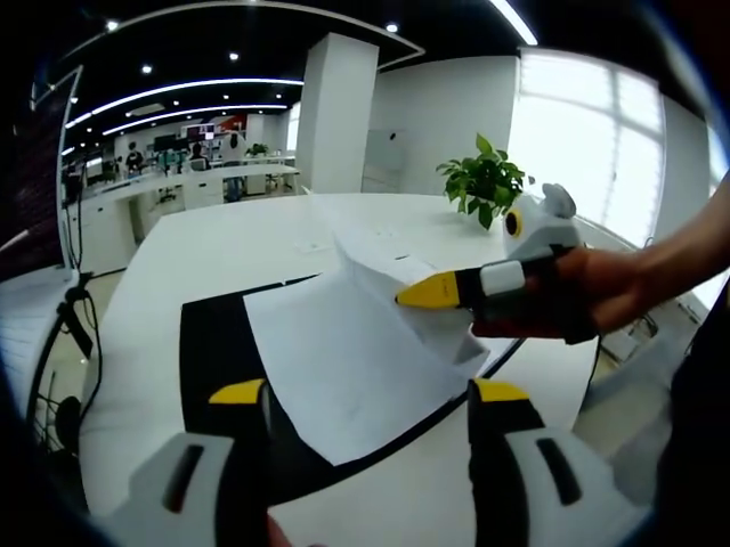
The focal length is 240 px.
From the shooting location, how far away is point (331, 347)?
283mm

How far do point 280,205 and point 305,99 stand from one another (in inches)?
100.91

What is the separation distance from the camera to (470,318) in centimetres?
18.3

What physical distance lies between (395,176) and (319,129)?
132.4 cm

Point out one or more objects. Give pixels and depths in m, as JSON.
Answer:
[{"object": "potted plant", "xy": [484, 182], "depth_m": 0.791}, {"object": "blank page", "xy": [343, 364], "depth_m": 0.261}]

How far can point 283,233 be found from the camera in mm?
608

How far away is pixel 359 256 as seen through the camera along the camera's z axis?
51.2 cm

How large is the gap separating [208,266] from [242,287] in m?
0.130

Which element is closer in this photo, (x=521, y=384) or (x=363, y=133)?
(x=521, y=384)

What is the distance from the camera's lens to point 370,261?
0.496 m

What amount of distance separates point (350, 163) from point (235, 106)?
17.080 ft

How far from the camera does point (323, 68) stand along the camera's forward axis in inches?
77.80

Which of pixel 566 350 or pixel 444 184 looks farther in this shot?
pixel 444 184

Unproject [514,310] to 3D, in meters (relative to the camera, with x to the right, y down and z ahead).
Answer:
(0.115, 0.029, 0.162)

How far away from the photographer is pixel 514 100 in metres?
1.678

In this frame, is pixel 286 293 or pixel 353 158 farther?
pixel 353 158

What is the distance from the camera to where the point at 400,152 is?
3.018m

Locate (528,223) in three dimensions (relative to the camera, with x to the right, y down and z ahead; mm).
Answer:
(141, -44, 174)
